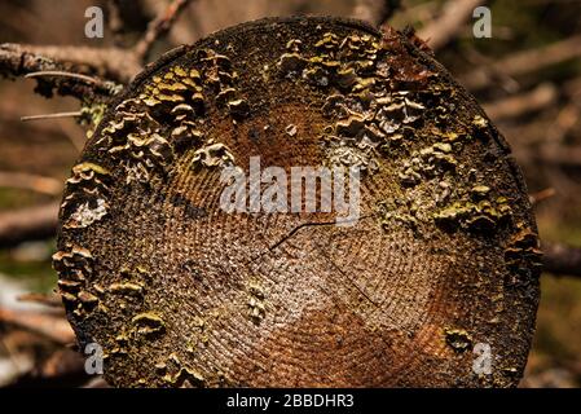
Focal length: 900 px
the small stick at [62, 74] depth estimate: 62 centimeters.
